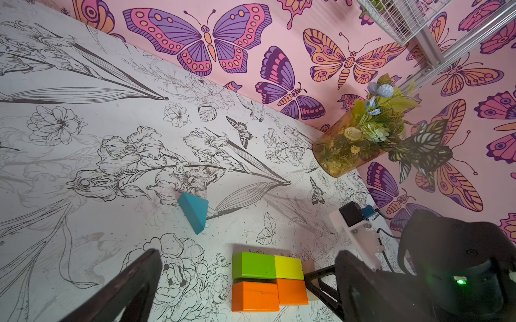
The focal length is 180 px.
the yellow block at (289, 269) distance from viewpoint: 29.4cm
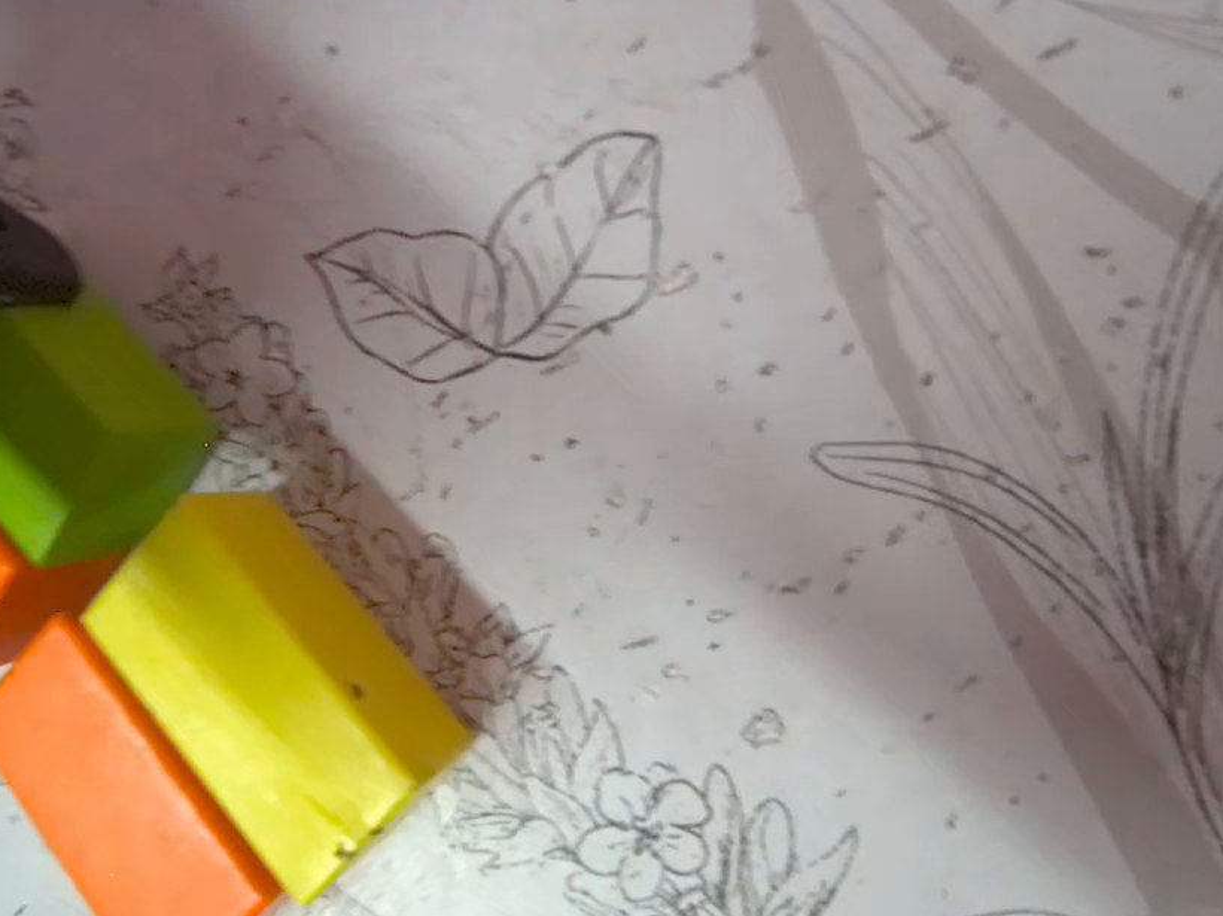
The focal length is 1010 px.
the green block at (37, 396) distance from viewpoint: 17.1cm
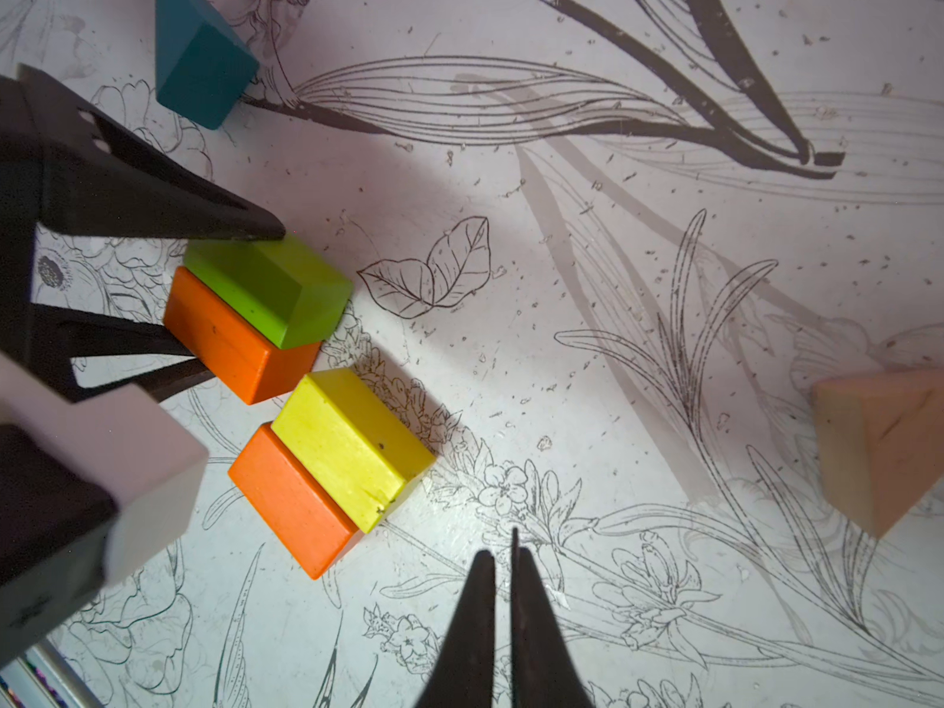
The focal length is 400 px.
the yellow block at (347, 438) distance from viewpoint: 15.9cm
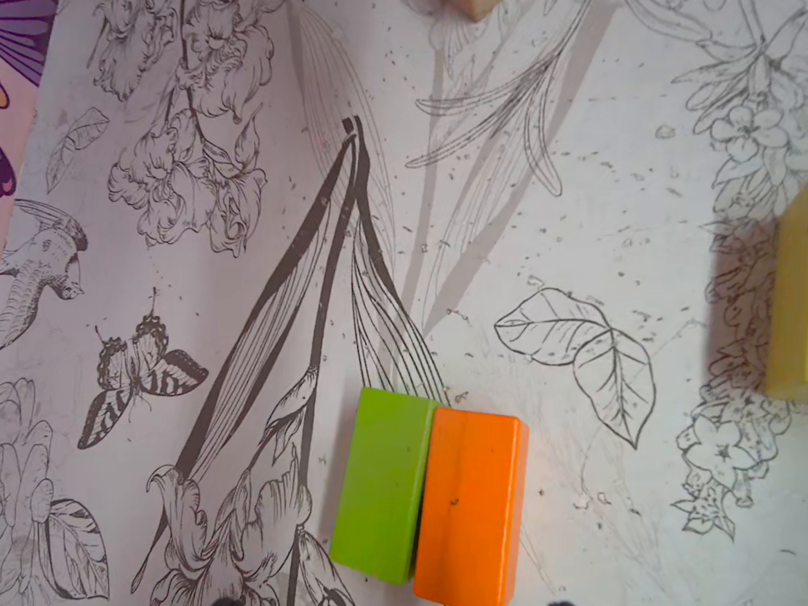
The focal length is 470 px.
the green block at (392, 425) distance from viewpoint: 17.0cm
